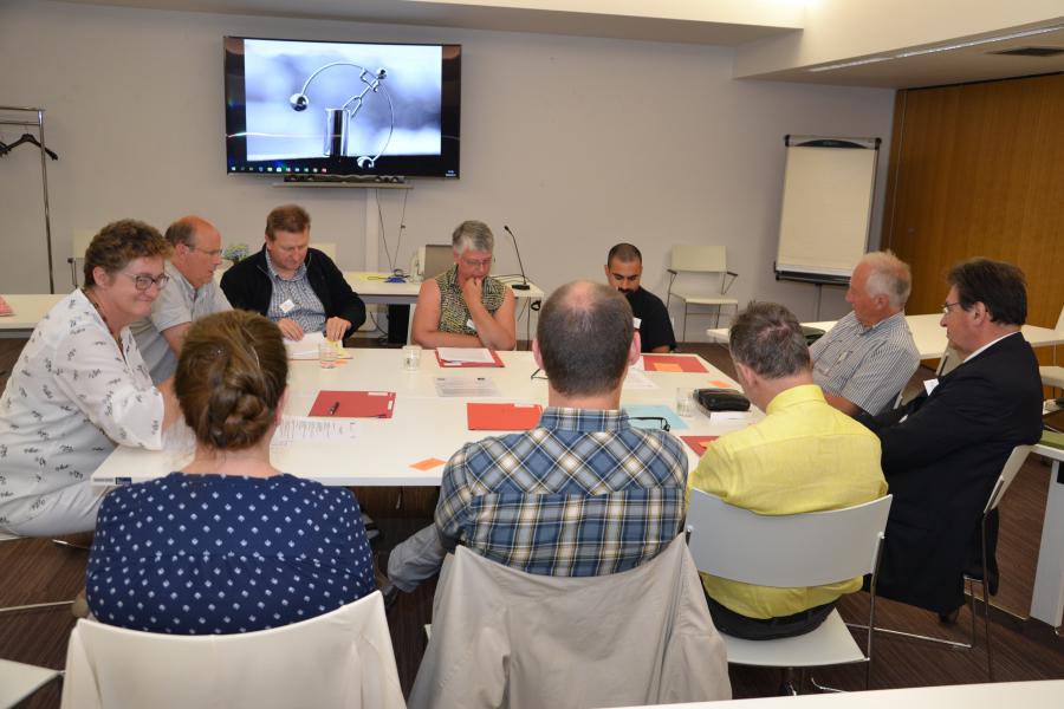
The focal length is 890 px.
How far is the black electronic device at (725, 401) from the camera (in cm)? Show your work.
Edge pixels: (695, 400), (748, 399)
Physical size ≈ 18.3 cm
Size in the image = √((748 - 695)² + (400 - 399)²) = 53 px
Depth = focal length × physical size / size in the image = 890 × 18.3 / 53 = 307.3 cm
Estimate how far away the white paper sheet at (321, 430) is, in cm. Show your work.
Edge pixels: (276, 430), (359, 430)
Physical size ≈ 25.3 cm
Size in the image = 359 - 276 = 83 px
Depth = focal length × physical size / size in the image = 890 × 25.3 / 83 = 271.3 cm
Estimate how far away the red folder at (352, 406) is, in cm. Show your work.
Edge pixels: (312, 404), (394, 406)
Physical size ≈ 27.4 cm
Size in the image = √((394 - 312)² + (406 - 404)²) = 82 px
Depth = focal length × physical size / size in the image = 890 × 27.4 / 82 = 297.4 cm
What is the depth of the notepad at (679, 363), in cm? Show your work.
Edge pixels: (644, 364), (705, 366)
Physical size ≈ 26.8 cm
Size in the image = √((705 - 644)² + (366 - 364)²) = 61 px
Depth = focal length × physical size / size in the image = 890 × 26.8 / 61 = 391.0 cm
